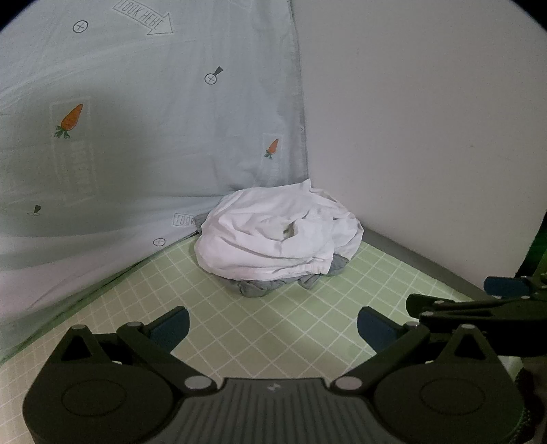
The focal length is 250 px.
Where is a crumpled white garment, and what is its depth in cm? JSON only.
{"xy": [274, 236], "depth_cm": 49.4}
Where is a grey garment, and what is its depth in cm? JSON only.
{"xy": [255, 289], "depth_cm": 49.6}
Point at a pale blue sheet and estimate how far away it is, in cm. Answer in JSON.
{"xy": [154, 120], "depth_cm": 43.6}
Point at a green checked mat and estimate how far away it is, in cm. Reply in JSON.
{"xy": [280, 342], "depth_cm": 41.6}
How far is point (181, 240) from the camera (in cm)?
63.1
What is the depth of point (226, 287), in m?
0.514
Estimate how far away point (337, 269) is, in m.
0.521
